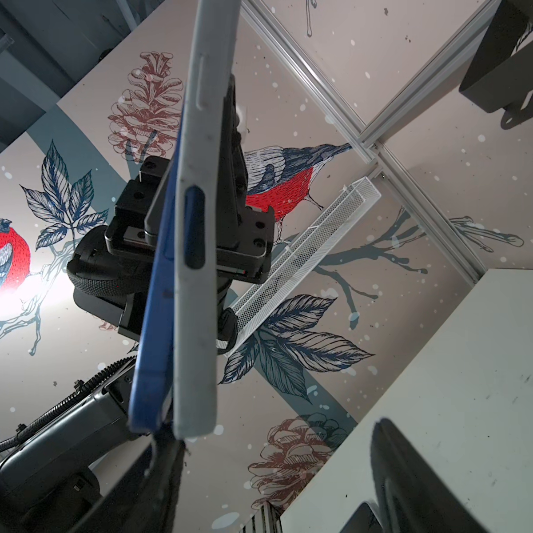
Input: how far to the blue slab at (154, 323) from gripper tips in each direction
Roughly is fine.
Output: left: 3 cm, up: 4 cm, forward: 0 cm
